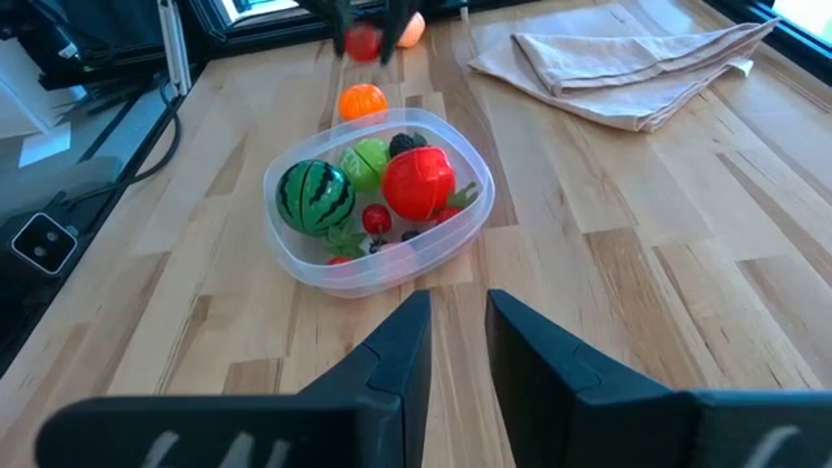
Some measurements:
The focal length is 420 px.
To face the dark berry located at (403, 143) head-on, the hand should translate 28 millimetres to the left and 7 millimetres up.
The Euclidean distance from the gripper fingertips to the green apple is 240 millimetres.
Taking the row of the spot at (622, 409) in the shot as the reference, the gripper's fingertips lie above it.
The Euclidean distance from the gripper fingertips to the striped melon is 219 millimetres.
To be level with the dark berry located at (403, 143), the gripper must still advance 243 millimetres.
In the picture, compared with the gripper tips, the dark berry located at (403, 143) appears higher.
